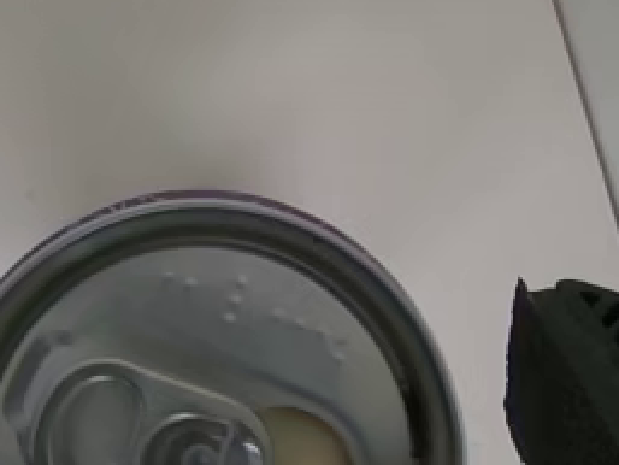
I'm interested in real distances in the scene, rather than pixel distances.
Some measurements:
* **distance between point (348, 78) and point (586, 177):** 2.7 inches
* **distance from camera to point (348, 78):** 9.9 inches
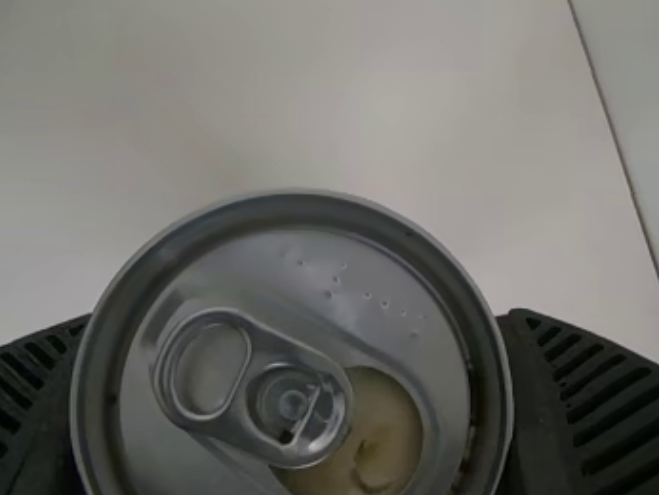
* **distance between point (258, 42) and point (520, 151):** 4.7 inches
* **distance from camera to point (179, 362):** 3.7 inches
